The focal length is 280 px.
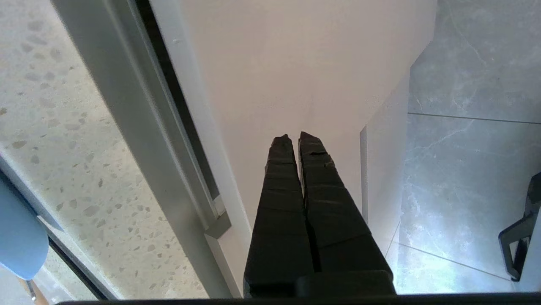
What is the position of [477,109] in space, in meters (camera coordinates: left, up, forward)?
(-0.567, 0.126, 0.750)

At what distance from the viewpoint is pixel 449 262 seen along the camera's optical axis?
98.7 cm

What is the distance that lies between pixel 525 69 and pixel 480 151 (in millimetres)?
222

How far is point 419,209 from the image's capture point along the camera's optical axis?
3.111 feet

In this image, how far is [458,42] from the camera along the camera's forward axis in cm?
68.8

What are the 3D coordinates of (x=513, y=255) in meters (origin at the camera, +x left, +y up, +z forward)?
(-0.566, -0.232, 0.639)

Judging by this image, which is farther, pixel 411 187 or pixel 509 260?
pixel 411 187

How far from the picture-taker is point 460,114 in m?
0.781

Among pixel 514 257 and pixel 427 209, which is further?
pixel 427 209

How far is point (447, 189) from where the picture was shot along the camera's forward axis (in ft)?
2.805

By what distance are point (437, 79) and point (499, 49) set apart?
143 mm

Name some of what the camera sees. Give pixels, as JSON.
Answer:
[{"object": "blue plate", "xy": [18, 237]}]

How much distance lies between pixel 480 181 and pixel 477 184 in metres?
0.013

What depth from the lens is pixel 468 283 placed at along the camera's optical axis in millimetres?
985

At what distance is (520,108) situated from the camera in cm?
69.1

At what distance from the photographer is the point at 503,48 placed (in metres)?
0.649

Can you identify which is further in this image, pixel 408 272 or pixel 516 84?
pixel 408 272

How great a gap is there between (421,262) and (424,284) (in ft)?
0.399
